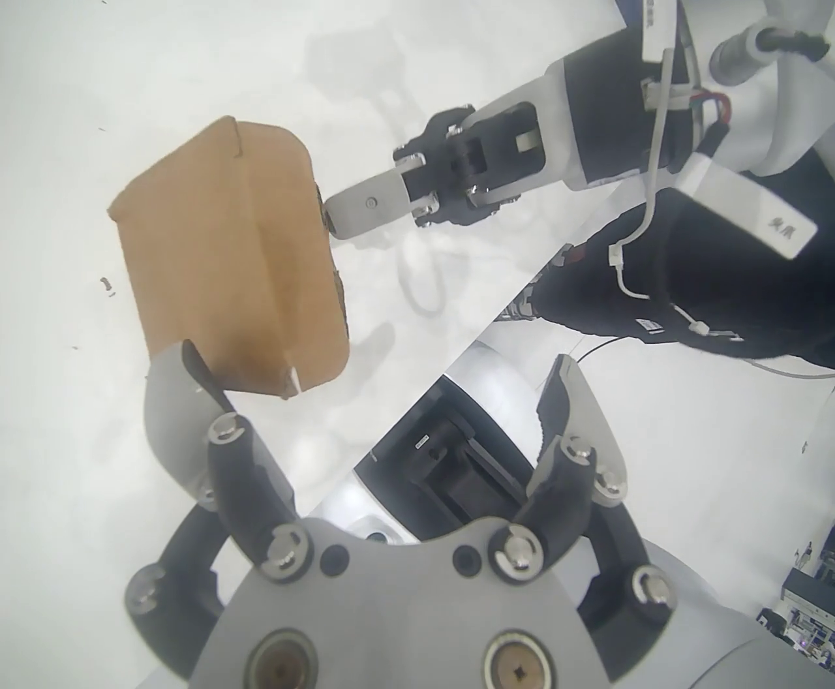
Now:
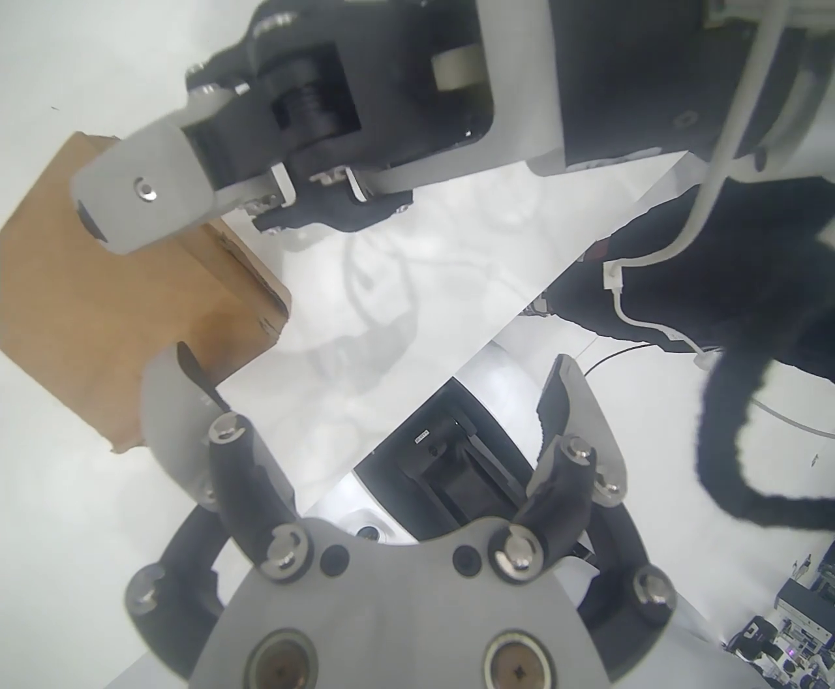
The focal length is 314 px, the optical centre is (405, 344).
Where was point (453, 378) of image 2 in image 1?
[444, 377]
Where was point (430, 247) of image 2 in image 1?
[428, 248]
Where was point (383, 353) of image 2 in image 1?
[391, 343]
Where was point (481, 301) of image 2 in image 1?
[475, 294]
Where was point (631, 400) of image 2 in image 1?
[622, 397]
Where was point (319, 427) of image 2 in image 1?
[336, 414]
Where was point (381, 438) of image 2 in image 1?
[392, 423]
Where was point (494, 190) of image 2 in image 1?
hidden
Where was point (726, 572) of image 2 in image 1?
[730, 564]
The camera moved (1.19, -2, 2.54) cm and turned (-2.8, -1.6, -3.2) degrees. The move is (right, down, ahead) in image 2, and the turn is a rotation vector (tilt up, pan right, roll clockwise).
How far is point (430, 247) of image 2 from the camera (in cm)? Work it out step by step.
Match in image 1: (428, 248)
Lens distortion: small
Corrected for the turn = (428, 248) rotated by (2.8, 1.6, 3.2) degrees = (443, 232)
Parallax in y = 232 − 247 = -15 px
Pixels from centre = 232 − 344 = -112 px
Depth = (focal length × move down − pixels from centre × move ahead) / parallax = (314 × (-2) − (-112) × 2.54) / (-15) = (-628 − (-284.48)) / (-15) = -343.52 / (-15) = 22.9 cm
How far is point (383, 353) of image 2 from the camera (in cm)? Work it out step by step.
Match in image 1: (391, 343)
Lens distortion: small
Corrected for the turn = (391, 343) rotated by (2.8, 1.6, 3.2) degrees = (400, 327)
Parallax in y = 327 − 353 = -26 px
Pixels from centre = 327 − 344 = -17 px
Depth = (focal length × move down − pixels from centre × move ahead) / parallax = (314 × (-2) − (-17) × 2.54) / (-26) = (-628 − (-43.18)) / (-26) = -584.82 / (-26) = 22.5 cm
